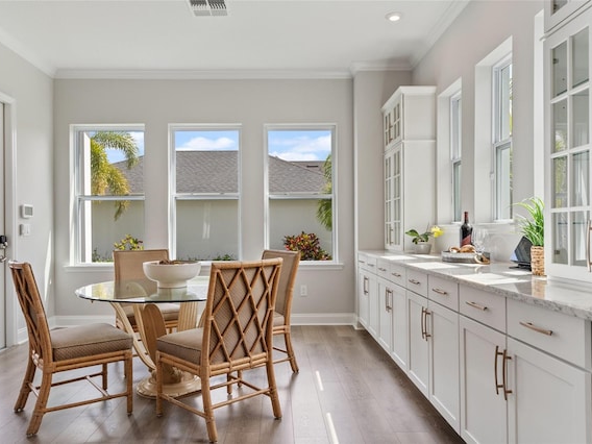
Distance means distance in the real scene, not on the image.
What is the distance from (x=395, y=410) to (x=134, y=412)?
154 cm

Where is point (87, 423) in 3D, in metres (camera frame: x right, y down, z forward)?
(-1.16, 1.12, 2.59)

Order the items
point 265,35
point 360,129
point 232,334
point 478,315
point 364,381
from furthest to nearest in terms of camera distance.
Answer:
1. point 360,129
2. point 265,35
3. point 364,381
4. point 232,334
5. point 478,315

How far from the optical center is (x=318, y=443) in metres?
2.38

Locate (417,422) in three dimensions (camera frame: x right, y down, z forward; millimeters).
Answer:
(675, 1117, 2637)

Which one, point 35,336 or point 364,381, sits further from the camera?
point 364,381

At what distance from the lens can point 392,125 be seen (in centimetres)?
467

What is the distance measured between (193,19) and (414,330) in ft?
9.72

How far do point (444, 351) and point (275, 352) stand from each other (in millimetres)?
1938

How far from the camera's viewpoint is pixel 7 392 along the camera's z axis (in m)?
3.10

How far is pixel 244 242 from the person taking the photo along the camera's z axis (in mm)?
5206

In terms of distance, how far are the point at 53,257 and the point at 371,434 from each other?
4.12m

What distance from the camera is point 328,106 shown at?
5253mm

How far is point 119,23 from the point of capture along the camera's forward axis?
390 centimetres

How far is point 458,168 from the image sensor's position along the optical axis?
4.17 meters

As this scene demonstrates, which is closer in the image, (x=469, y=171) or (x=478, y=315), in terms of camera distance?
(x=478, y=315)

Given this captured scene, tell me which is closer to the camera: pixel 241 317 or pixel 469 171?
pixel 241 317

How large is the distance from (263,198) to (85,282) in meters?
2.15

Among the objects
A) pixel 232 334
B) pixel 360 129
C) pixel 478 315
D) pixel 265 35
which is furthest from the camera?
pixel 360 129

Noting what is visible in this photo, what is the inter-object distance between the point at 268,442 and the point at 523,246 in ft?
5.48

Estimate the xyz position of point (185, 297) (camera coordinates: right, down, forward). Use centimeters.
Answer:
(-65, 44, 273)

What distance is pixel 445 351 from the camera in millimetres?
2422

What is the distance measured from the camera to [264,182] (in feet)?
17.1
